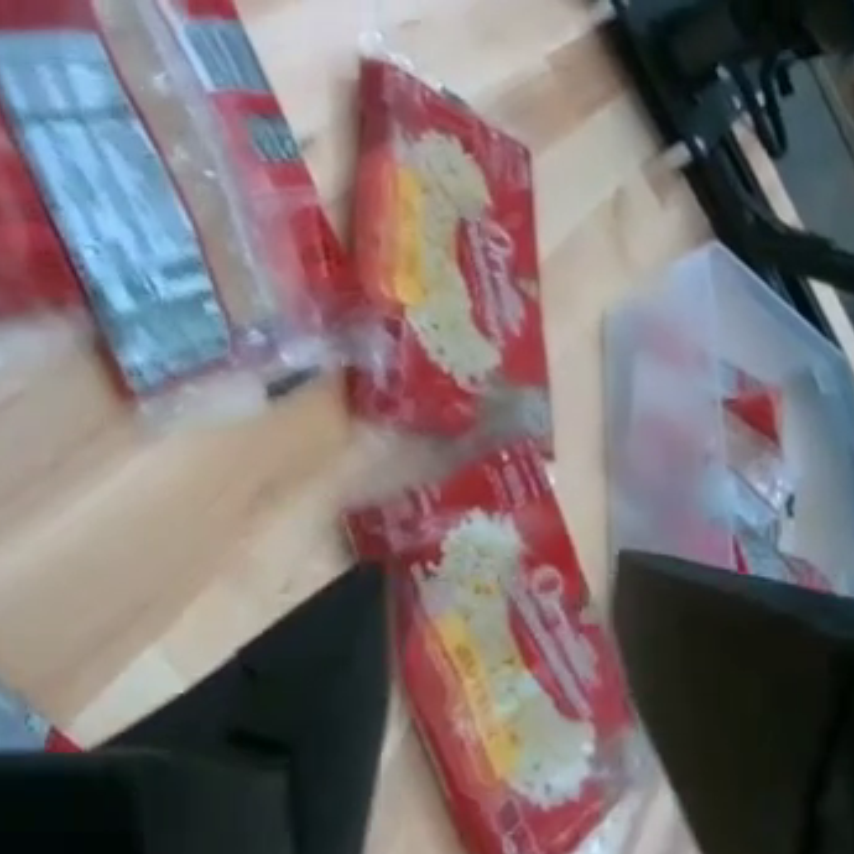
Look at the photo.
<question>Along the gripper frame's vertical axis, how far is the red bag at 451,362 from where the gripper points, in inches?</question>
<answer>The gripper's vertical error to the red bag at 451,362, expressed in its own frame, is 0.9 in down.</answer>
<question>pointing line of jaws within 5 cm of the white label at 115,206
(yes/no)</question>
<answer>No.</answer>
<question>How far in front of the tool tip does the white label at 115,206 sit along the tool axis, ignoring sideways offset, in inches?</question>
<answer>Roughly 6.3 in.</answer>
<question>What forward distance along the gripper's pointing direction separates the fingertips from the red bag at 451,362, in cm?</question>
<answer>Around 22.9 cm to go.</answer>
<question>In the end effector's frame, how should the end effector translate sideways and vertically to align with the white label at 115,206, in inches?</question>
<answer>Shift 4.2 in to the left and 1.7 in up.</answer>
